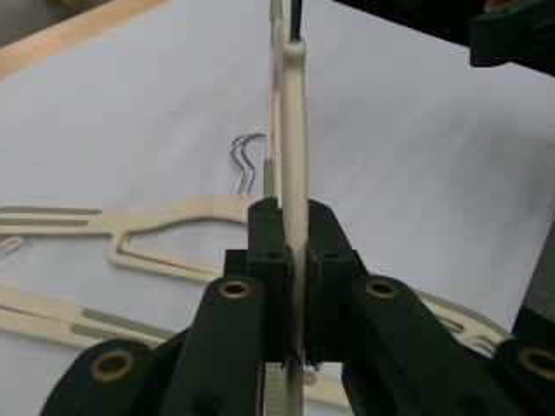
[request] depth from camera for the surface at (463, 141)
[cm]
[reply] It's 36.4 cm away.
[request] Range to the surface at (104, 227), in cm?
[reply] It's roughly 26.7 cm from the lens.
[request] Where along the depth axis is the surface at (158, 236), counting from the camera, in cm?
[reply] 27.0 cm.
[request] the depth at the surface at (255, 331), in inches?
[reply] It's 2.4 in away.
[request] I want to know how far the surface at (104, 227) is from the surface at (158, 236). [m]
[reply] About 0.040 m, straight-line.
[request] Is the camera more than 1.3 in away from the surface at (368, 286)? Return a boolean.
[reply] true
